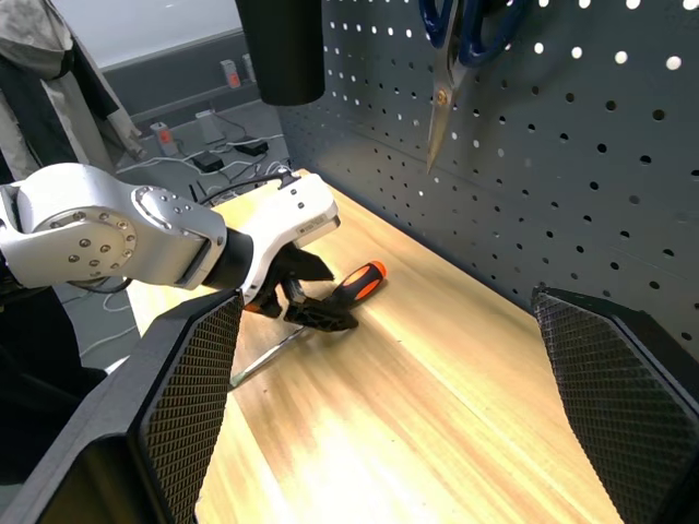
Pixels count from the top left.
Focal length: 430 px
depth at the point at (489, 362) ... 359 mm.
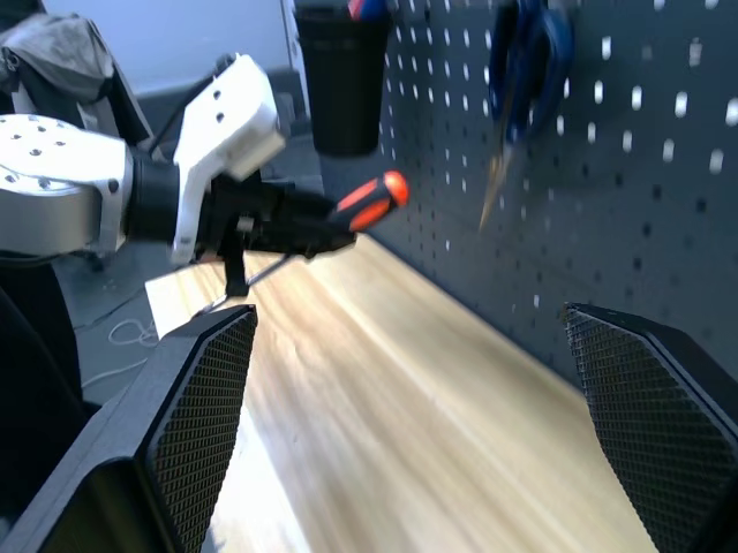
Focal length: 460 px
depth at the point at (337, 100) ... 402 mm.
